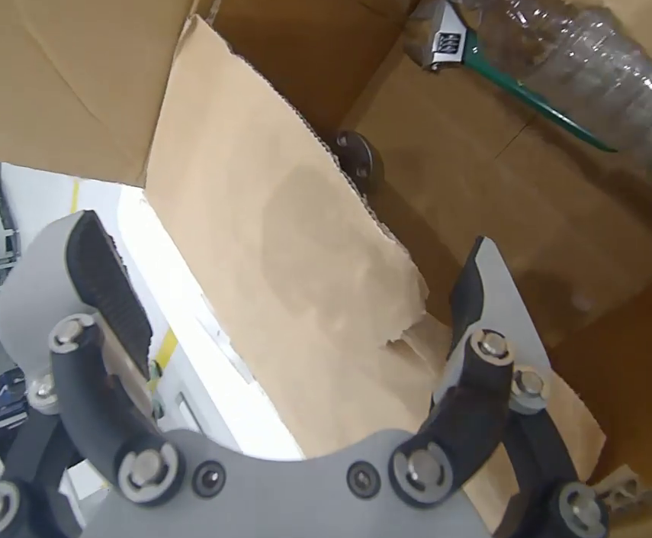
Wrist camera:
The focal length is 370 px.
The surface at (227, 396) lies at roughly 540mm from the camera.
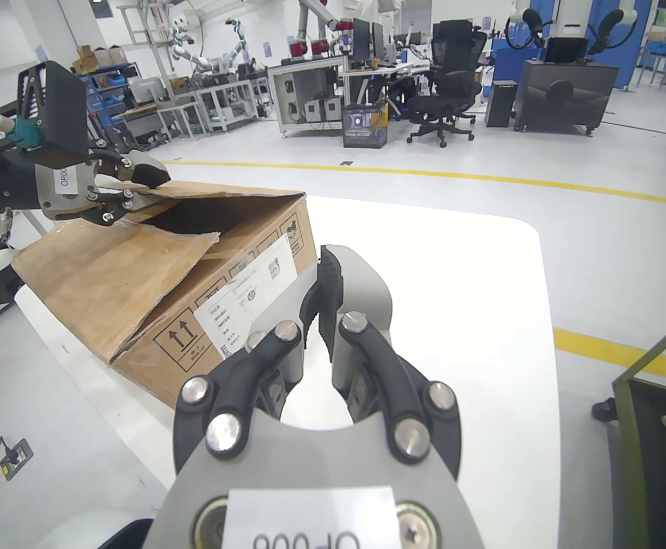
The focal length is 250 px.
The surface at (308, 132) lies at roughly 3735mm from the camera.
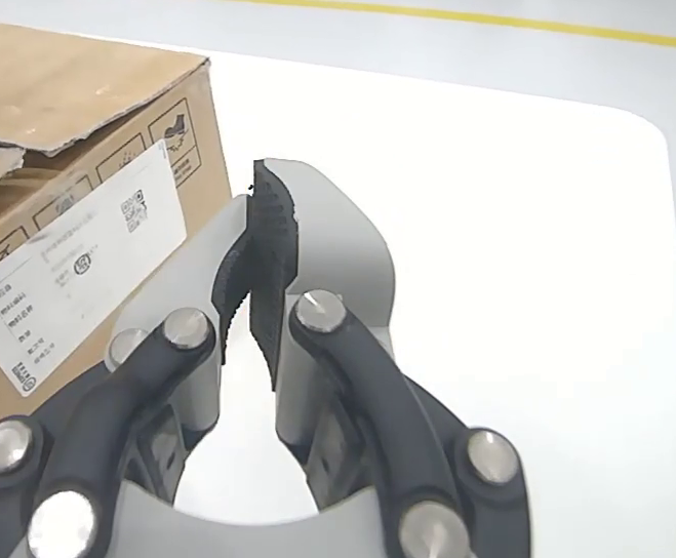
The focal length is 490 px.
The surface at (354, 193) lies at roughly 435mm from the camera.
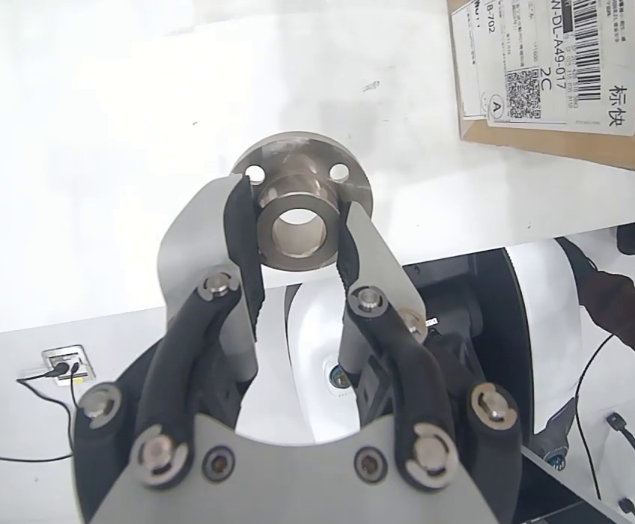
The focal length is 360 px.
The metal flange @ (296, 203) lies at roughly 120mm from the camera.
